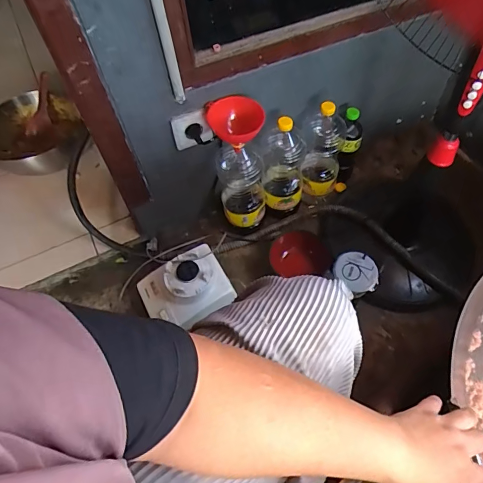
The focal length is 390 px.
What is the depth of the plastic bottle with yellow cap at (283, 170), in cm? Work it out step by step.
Endpoints: (286, 115), (278, 213)
Physical span ≈ 22.5 cm
Span in pixels = √((286 - 278)² + (213 - 115)²) = 98 px
Depth = focal length × physical span / span in pixels = 390 × 22.5 / 98 = 89.5 cm
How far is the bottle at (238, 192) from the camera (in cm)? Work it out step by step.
Endpoints: (238, 147), (245, 229)
Physical span ≈ 18.6 cm
Span in pixels = √((245 - 238)² + (229 - 147)²) = 82 px
Depth = focal length × physical span / span in pixels = 390 × 18.6 / 82 = 88.5 cm
